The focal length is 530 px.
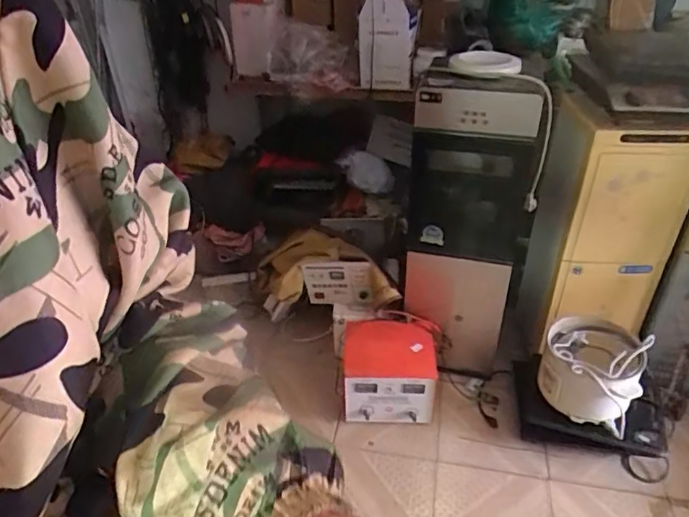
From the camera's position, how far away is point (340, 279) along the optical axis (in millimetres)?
1520

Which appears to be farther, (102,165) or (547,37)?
(547,37)

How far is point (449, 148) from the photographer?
1.141 m

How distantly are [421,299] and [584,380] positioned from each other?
1.460ft

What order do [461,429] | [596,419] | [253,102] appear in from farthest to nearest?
[253,102], [461,429], [596,419]

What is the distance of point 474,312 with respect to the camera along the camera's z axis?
4.605 feet

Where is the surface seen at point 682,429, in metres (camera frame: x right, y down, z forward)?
(0.862, 0.438, 1.362)

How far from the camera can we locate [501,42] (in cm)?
115.2

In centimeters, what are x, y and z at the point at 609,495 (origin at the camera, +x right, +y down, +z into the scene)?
(64.6, 57.8, 129.8)

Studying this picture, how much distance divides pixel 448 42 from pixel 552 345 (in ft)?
2.485

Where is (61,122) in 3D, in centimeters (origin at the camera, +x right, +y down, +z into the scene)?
(-13.8, -6.6, 26.0)

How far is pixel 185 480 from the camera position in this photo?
0.275 m

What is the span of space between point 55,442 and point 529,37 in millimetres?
1156

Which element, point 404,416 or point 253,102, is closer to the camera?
point 404,416

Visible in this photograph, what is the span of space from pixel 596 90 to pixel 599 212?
27.5 cm

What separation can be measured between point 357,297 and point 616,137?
2.543 feet

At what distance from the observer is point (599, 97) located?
1.042m

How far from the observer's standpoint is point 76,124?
25.9 cm

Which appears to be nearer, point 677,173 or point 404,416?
point 677,173

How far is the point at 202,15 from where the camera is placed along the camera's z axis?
1844 millimetres

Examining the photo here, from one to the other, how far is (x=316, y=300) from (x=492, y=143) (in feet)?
2.399

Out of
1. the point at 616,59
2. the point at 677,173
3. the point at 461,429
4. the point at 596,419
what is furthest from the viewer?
the point at 461,429

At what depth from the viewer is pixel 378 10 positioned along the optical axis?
1.133m
